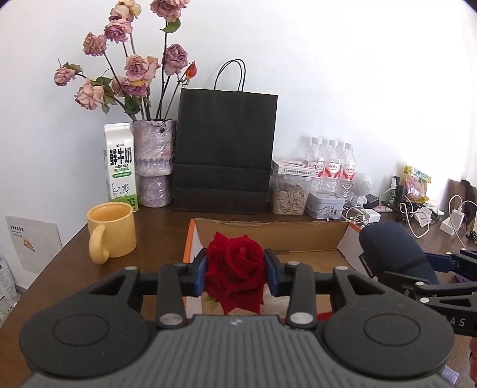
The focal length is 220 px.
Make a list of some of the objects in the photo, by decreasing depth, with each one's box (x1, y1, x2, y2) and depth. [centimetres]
1. clear plastic bottle: [338, 143, 357, 201], 67.9 cm
2. clear plastic bottle: [303, 137, 325, 191], 67.7 cm
3. clear plastic bottle: [320, 140, 342, 193], 66.8 cm
4. clear plastic food container: [270, 171, 312, 215], 60.6 cm
5. black paper bag: [174, 63, 278, 214], 55.6 cm
6. flower vase: [132, 120, 176, 207], 52.7 cm
7. milk carton: [104, 123, 138, 211], 48.6 cm
8. dried pink rose: [111, 76, 127, 98], 48.5 cm
9. open cardboard box: [184, 219, 366, 318], 44.4 cm
10. dried pink rose: [122, 79, 148, 97], 41.6 cm
11. dried pink rose: [162, 44, 188, 76], 40.3 cm
12. dried pink rose: [125, 55, 159, 85], 37.8 cm
13. dried pink rose: [74, 78, 104, 110], 37.3 cm
14. dried pink rose: [83, 32, 106, 56], 35.4 cm
15. yellow mug: [87, 202, 137, 264], 33.8 cm
16. dried pink rose: [104, 18, 132, 43], 30.5 cm

